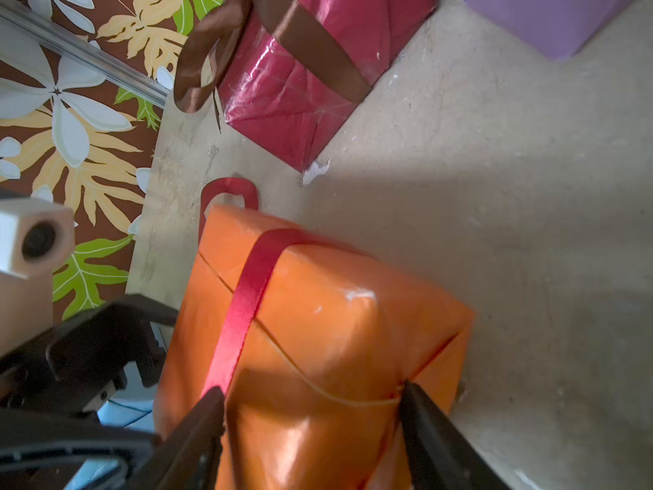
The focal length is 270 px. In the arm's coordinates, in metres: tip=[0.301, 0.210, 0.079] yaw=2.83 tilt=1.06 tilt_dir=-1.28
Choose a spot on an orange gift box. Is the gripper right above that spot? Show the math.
Orange gift box: pixel (354, 327)
Going straight down, the gripper lands at: (312, 401)
Gap right in the image: about 0.029 m
Gap up in the image: about 0.022 m
Image right, in the arm's axes = (cos(yaw), sin(yaw)) = (cos(2.83), sin(2.83)) = (-0.952, 0.307)
Image up, in the arm's axes = (-sin(yaw), cos(yaw)) = (-0.307, -0.952)
Move = gap right * image right + gap up * image up = 0.029 * (-0.952, 0.307) + 0.022 * (-0.307, -0.952) = (-0.034, -0.012) m
Goal = tip + move = (0.301, 0.210) + (-0.034, -0.012) = (0.267, 0.198) m
Length of the move = sqrt((-0.034)^2 + (-0.012)^2) = 0.036 m
Lined up (within 0.02 m)? 0.036 >= 0.02, so no
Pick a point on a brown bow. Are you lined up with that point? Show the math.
Brown bow: pixel (289, 21)
Going straight down, the gripper lands at: (312, 401)
Gap right in the image: about -0.009 m
Gap up in the image: about 0.176 m
Image right, in the arm's axes = (cos(yaw), sin(yaw)) = (cos(2.83), sin(2.83)) = (-0.952, 0.307)
Image up, in the arm's axes = (-sin(yaw), cos(yaw)) = (-0.307, -0.952)
Move = gap right * image right + gap up * image up = -0.009 * (-0.952, 0.307) + 0.176 * (-0.307, -0.952) = (-0.045, -0.170) m
Goal = tip + move = (0.301, 0.210) + (-0.045, -0.170) = (0.256, 0.040) m
Length of the move = sqrt((-0.045)^2 + (-0.170)^2) = 0.176 m
Lined up (within 0.02 m)? 0.176 >= 0.02, so no
